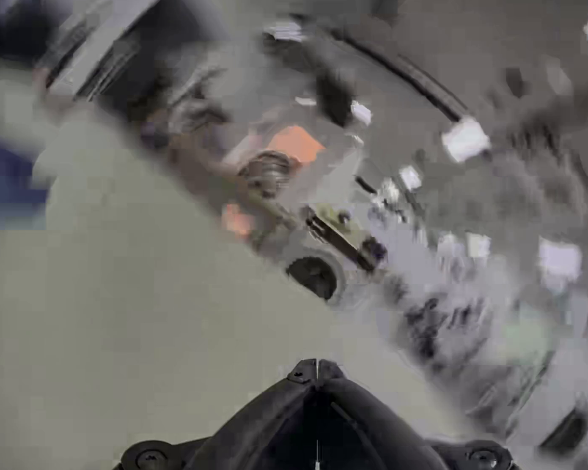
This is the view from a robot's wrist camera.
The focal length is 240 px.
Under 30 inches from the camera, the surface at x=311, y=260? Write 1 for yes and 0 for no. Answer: 0
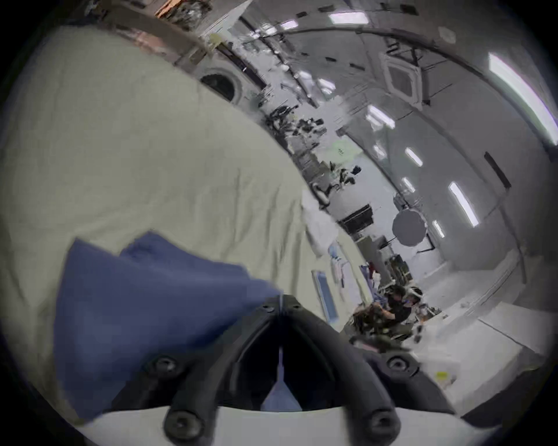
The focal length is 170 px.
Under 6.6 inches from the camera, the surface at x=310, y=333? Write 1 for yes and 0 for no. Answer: 1
